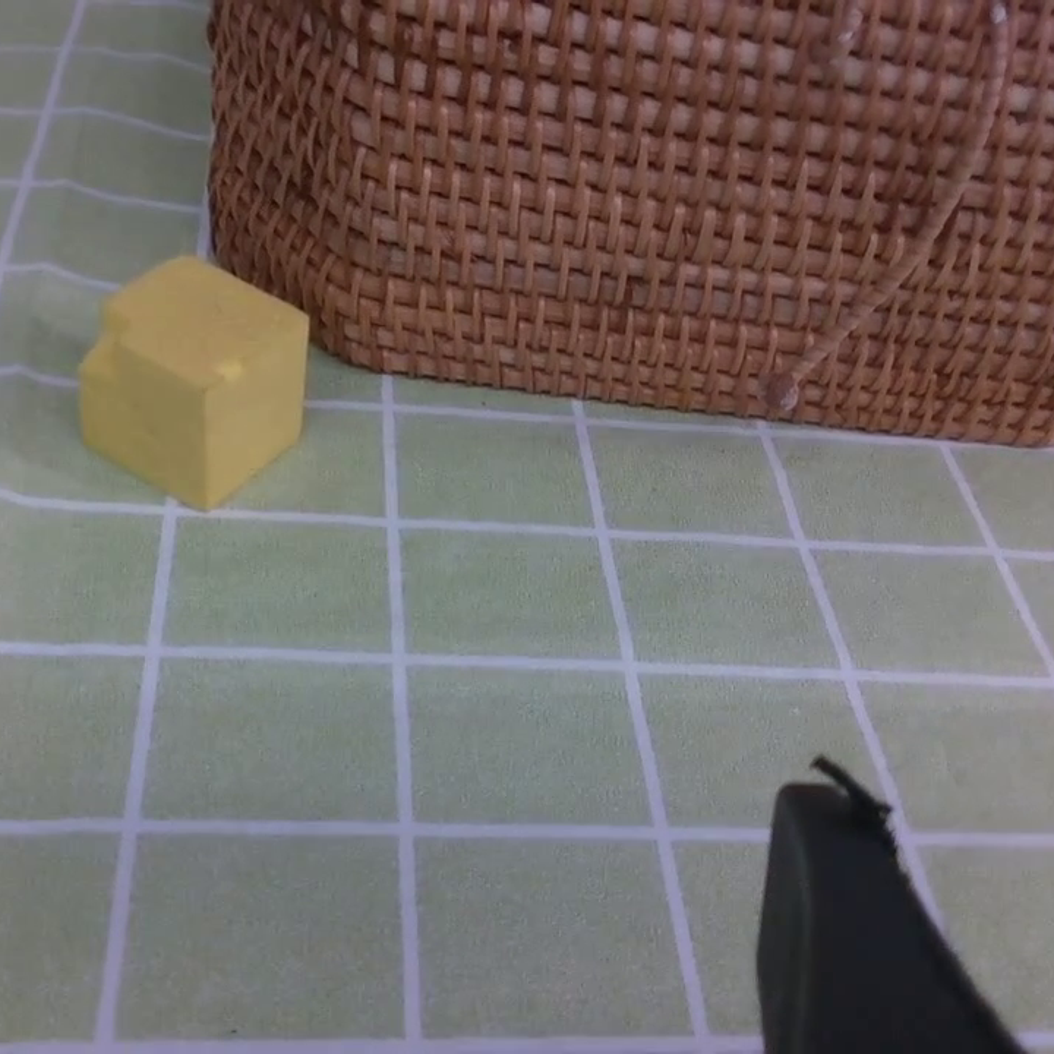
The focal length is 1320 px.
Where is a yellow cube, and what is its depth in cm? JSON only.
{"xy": [195, 363], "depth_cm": 26.5}
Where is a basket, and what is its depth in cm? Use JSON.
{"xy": [845, 214], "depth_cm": 29.3}
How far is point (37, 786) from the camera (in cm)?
23.2
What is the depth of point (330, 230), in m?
0.305
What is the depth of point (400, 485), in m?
0.301
